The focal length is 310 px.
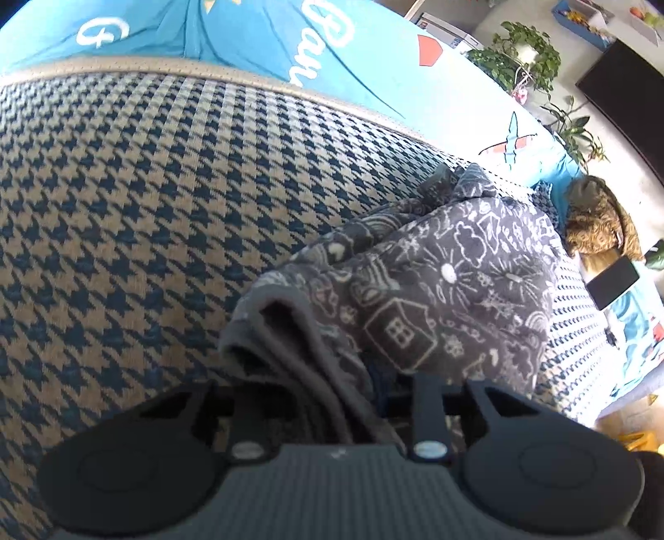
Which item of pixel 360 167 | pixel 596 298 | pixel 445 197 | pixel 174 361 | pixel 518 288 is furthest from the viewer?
pixel 596 298

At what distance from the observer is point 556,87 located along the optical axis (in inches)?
49.16

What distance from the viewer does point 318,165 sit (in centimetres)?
28.3

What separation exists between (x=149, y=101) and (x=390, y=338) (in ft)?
0.975

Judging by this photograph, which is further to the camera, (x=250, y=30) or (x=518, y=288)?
(x=250, y=30)

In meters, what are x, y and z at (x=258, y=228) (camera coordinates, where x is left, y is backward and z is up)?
(0.051, -0.212, 0.029)

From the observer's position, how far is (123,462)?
0.046 metres

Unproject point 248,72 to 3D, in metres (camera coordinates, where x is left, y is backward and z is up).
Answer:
(0.103, -0.318, 0.245)

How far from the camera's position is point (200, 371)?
0.143 m

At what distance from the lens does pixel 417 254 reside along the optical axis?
21.7 cm

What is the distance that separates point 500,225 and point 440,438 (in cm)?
29.2

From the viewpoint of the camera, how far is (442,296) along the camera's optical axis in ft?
0.684

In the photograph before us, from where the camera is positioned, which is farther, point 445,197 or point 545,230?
point 545,230

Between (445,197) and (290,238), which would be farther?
(445,197)

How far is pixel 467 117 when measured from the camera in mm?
488

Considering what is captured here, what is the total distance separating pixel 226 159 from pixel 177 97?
111 millimetres

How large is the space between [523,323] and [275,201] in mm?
225

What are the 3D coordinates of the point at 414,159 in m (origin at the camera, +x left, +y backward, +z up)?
(-0.112, -0.395, 0.152)

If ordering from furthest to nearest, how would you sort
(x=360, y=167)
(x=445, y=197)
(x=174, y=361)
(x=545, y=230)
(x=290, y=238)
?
1. (x=545, y=230)
2. (x=360, y=167)
3. (x=445, y=197)
4. (x=290, y=238)
5. (x=174, y=361)

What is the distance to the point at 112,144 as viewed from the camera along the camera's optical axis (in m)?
0.186

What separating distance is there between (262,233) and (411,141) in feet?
1.094

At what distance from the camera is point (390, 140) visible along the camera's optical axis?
394mm

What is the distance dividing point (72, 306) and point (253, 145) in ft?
0.653
